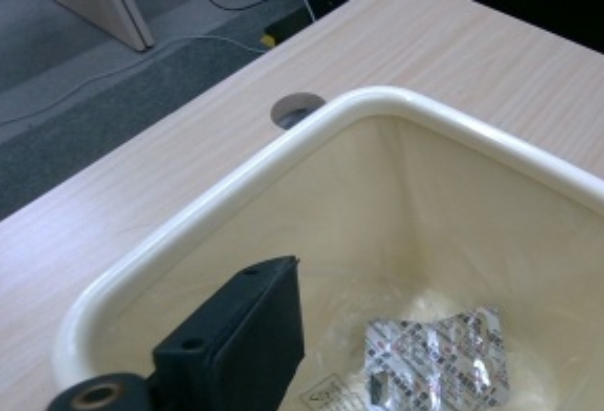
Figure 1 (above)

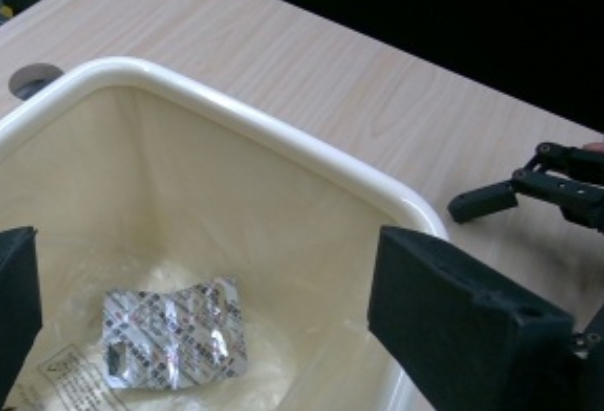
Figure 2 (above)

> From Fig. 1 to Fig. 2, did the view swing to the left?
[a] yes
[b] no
b
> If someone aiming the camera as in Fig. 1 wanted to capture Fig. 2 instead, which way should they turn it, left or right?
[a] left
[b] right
b
